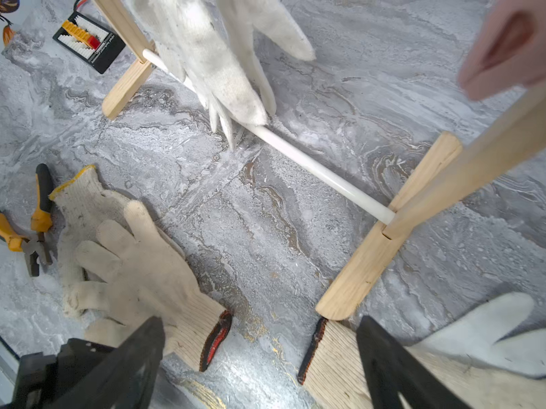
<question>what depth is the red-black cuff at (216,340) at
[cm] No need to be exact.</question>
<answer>Around 25 cm.</answer>
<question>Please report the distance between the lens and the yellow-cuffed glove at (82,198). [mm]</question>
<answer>Its depth is about 317 mm.</answer>
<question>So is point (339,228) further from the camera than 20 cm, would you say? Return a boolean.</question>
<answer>true</answer>
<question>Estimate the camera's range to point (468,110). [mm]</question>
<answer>Approximately 271 mm.</answer>
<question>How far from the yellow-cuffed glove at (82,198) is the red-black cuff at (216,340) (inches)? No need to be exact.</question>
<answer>About 11 in, straight-line.</answer>
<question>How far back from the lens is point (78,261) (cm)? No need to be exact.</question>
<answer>Looks like 29 cm.</answer>
